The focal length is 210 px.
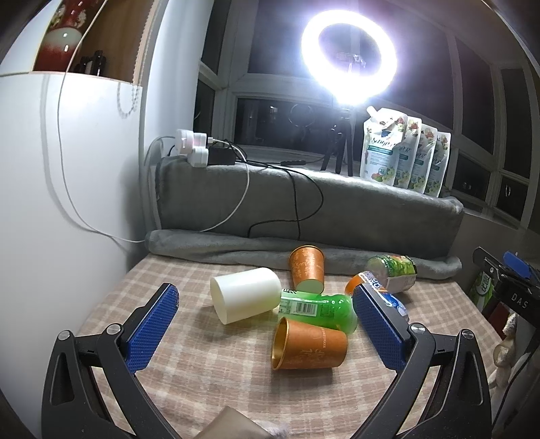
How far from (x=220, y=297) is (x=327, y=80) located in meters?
0.514

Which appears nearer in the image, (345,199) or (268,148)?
(345,199)

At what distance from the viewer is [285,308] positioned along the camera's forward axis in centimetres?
26.7

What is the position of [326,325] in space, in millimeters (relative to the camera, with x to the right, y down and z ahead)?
(82, 137, 252)

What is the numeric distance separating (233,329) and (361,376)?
0.656ft

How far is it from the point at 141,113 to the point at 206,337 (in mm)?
482

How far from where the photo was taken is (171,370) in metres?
0.192

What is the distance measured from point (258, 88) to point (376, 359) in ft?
4.016

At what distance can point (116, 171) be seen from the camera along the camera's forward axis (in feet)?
1.129

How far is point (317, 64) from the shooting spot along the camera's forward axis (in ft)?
1.248

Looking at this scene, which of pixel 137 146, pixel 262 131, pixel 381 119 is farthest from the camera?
pixel 262 131

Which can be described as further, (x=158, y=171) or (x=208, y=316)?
(x=158, y=171)

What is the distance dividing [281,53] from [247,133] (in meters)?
0.544

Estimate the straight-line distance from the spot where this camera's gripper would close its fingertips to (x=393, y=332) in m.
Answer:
0.085

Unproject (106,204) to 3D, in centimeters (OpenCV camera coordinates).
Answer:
(-32.2, -4.0, 32.6)

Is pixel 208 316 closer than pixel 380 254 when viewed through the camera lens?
Yes

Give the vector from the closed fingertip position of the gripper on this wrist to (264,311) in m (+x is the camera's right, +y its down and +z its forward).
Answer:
(-0.002, 0.097, 0.166)

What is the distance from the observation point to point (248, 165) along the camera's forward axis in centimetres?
42.6

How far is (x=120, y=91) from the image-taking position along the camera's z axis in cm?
27.7

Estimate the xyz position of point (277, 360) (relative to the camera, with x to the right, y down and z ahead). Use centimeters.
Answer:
(1.6, 18.0, 23.3)

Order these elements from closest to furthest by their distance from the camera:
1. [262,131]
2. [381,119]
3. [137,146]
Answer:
[137,146] → [381,119] → [262,131]

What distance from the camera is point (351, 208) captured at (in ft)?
1.379

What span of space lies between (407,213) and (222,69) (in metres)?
1.109

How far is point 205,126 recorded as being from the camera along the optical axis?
3.259ft

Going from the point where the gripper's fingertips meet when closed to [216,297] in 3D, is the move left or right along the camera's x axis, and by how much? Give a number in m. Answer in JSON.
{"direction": "left", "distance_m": 0.072}

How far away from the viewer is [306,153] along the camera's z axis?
45.07 inches

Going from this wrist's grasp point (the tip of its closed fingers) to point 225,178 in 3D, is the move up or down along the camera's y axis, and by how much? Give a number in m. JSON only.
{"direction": "up", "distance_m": 0.130}
